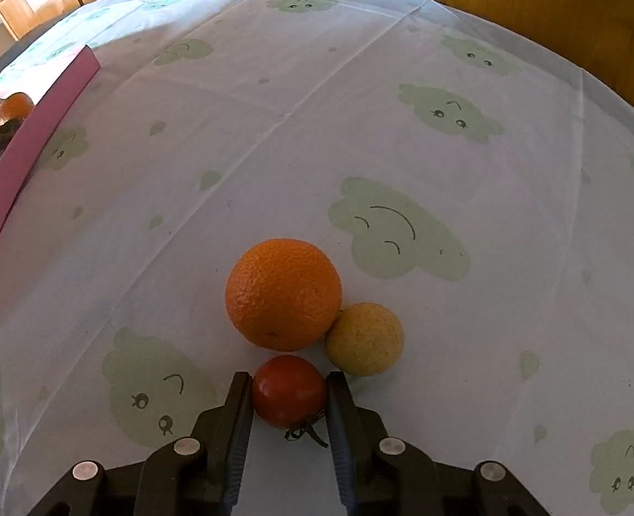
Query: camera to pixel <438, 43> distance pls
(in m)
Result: Pixel <438, 43> sits about 0.219 m away.
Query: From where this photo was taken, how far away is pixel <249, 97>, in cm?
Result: 19.2 cm, roughly.
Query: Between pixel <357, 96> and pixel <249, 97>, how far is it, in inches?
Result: My estimate is 2.6 in.
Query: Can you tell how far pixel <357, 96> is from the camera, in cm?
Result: Somewhere near 18.9 cm.
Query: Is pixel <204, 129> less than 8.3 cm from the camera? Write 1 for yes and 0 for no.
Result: 0
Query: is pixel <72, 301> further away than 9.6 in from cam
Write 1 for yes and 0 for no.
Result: 0
